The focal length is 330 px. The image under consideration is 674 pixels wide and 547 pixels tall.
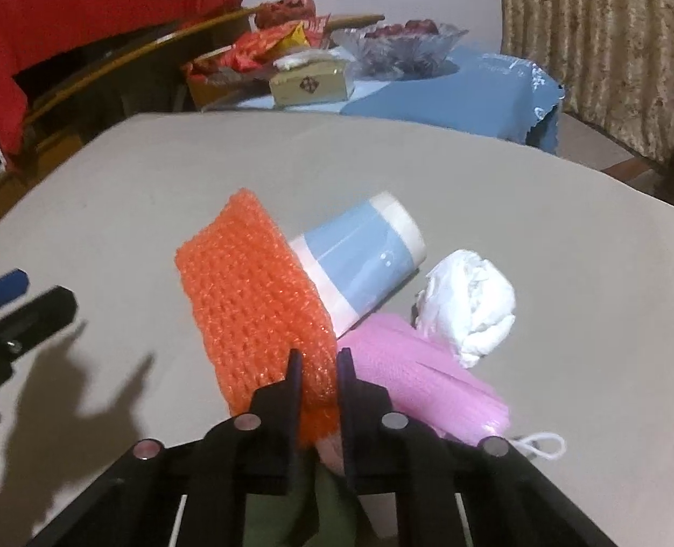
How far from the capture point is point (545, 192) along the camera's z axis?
0.246 m

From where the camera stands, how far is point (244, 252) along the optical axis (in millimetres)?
159

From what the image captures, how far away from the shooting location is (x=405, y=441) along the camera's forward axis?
7.1cm

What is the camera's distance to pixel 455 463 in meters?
0.067

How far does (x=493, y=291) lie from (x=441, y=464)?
108 millimetres

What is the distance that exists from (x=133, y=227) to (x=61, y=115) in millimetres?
1176

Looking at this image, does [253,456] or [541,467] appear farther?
[541,467]

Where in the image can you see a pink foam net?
(416, 381)

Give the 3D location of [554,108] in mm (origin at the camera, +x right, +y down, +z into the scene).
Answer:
(560, -415, 631)

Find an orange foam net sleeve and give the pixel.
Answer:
(249,300)

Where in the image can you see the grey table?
[114, 187]

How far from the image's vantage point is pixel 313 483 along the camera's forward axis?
0.122 m

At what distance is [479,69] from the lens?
1.773ft

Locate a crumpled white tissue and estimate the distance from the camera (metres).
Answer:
(470, 305), 0.144 metres

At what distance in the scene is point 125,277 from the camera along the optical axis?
0.257m

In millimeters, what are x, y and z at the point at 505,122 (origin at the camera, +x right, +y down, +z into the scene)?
(227, -200, 368)

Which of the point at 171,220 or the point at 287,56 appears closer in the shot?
the point at 171,220

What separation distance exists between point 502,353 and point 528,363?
0.054 ft

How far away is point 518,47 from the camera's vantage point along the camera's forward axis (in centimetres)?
161.1

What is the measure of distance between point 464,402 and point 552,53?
2306mm

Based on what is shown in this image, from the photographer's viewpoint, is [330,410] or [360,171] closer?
[330,410]
